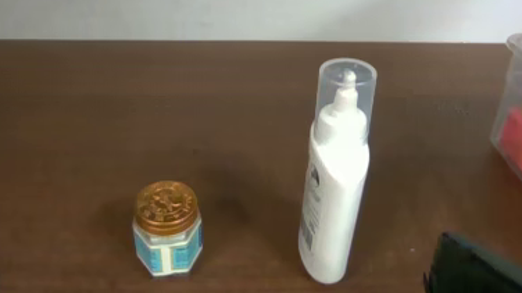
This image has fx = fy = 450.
Need to move the gripper toward the gold lid — which way sideways should it go?
left
Say the robot moves its gripper 30 centimeters forward in the direction it's pointing. Would the fingertips end up past where they'd be level with the gold lid? Yes or no?
yes
